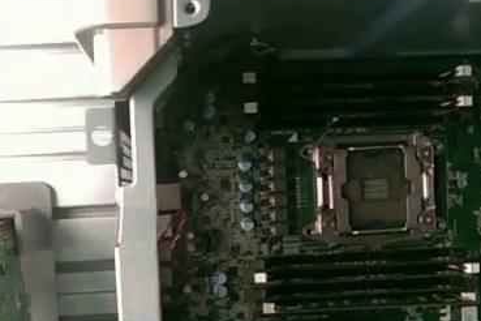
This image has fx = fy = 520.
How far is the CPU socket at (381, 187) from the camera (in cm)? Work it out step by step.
Real size ≈ 8.5 cm
Edge pixels: (316, 190), (435, 185)
Size in pixels = √((435 − 316)² + (190 − 185)²) = 119 px
Distance = focal length × real size ÷ size in pixels = 520 × 8.5 ÷ 119 = 37.1 cm
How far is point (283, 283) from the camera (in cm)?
35.5
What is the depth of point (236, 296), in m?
0.36
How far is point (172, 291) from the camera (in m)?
0.36
